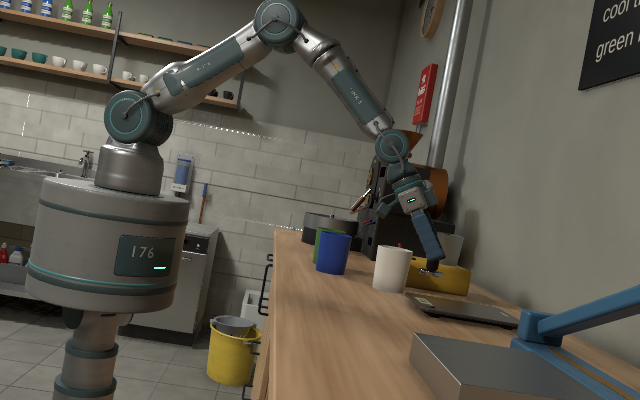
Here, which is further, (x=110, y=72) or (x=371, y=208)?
(x=110, y=72)

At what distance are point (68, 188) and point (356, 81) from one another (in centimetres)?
66.2

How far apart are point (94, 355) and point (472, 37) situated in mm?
1825

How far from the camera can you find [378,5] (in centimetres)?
408.5

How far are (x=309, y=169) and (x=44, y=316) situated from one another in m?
1.97

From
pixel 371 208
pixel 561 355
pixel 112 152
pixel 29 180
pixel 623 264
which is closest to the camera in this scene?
pixel 561 355

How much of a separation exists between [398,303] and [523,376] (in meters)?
0.57

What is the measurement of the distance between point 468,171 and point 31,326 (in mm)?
2750

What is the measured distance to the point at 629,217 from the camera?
1107 millimetres

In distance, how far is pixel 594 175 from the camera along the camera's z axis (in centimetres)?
125.6

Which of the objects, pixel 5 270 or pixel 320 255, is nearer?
pixel 320 255

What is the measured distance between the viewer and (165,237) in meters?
1.32

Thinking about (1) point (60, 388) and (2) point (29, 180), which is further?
(2) point (29, 180)

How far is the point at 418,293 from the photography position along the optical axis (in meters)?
1.41

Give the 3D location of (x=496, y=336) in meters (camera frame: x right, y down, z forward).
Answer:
(0.324, 0.250, 1.056)

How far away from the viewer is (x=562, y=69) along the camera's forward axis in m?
1.50

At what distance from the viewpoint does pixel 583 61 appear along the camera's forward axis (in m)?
1.37

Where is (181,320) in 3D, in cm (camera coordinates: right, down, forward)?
(-83.8, 72.9, 348.7)

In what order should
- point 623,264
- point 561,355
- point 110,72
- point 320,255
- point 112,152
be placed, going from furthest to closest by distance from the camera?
point 110,72
point 320,255
point 112,152
point 623,264
point 561,355

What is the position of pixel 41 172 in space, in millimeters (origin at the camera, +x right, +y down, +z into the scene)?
(-1776, -175, 3674)

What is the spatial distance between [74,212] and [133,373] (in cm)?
199.3

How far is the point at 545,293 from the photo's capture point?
137.6 centimetres

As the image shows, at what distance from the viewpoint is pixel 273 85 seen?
4.05 m
